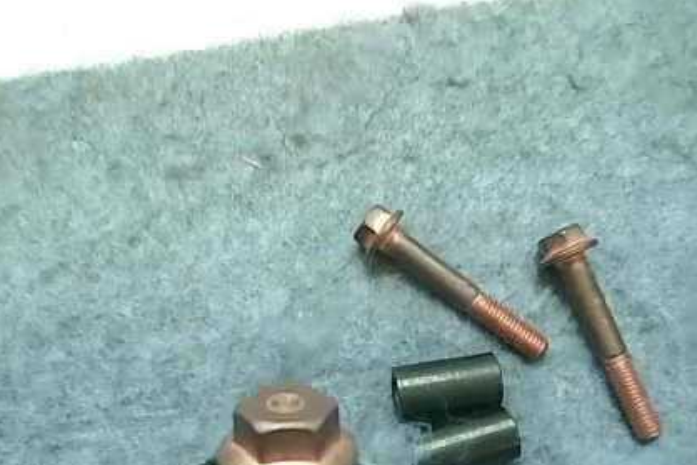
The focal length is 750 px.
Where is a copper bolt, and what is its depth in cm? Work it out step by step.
Location: (562, 250)
Opposite edges: (557, 232), (659, 419)
Size in the image = √((659 − 557)² + (419 − 232)²) = 213 px
Physical size ≈ 7.2 cm
Depth = focal length × physical size / size in the image = 750 × 7.2 / 213 = 25.4 cm
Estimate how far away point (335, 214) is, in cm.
26.9
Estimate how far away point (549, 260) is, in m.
0.251
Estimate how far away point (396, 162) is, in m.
0.270
